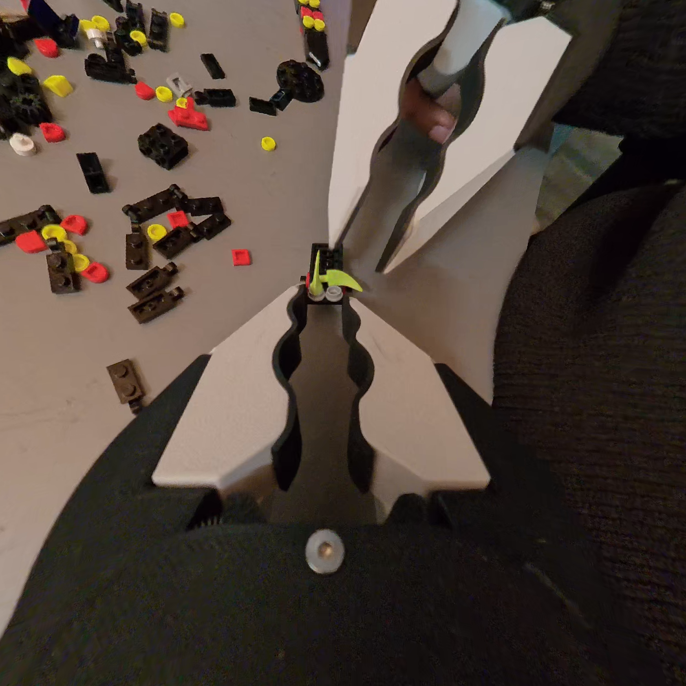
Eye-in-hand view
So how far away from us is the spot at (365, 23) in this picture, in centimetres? Somewhere near 10.6 centimetres.
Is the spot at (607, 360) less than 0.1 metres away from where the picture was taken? No.
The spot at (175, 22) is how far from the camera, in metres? About 0.183 metres.
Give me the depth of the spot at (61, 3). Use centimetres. 16.1 centimetres.
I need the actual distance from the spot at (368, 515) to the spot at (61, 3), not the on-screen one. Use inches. It's about 12.0 inches.
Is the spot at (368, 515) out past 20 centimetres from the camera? No.
